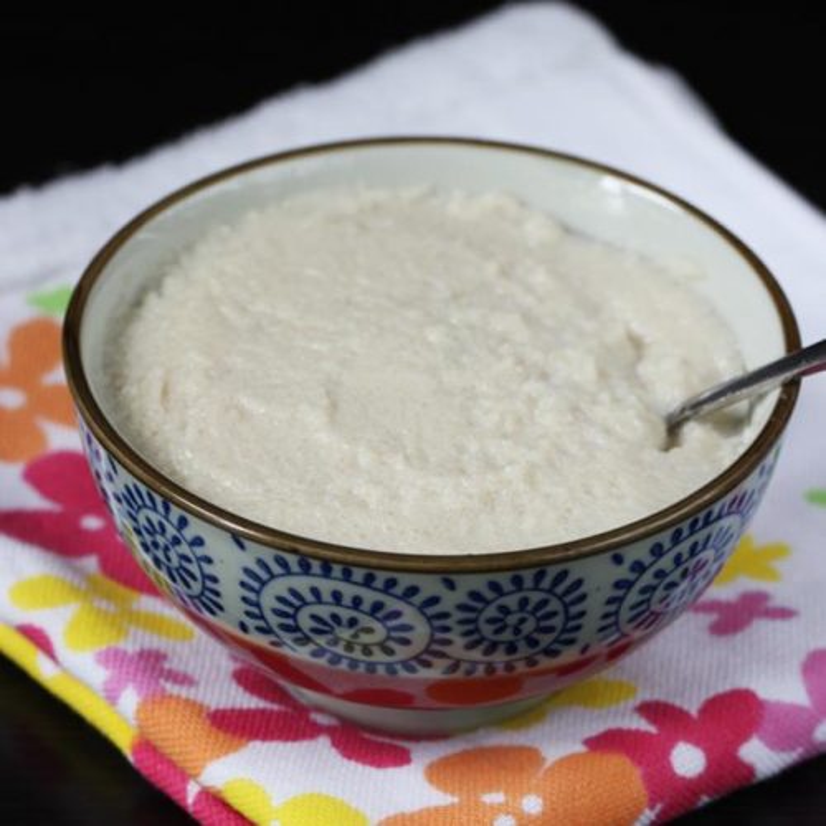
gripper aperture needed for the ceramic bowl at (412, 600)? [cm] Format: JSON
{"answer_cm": 11.4}
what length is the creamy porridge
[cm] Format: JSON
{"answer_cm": 11.5}
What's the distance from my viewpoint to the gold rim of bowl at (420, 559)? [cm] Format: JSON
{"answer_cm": 36.4}
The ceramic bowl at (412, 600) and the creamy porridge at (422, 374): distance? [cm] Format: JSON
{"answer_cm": 5.9}
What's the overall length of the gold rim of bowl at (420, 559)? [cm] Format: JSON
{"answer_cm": 11.8}
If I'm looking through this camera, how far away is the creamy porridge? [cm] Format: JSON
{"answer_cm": 41.6}
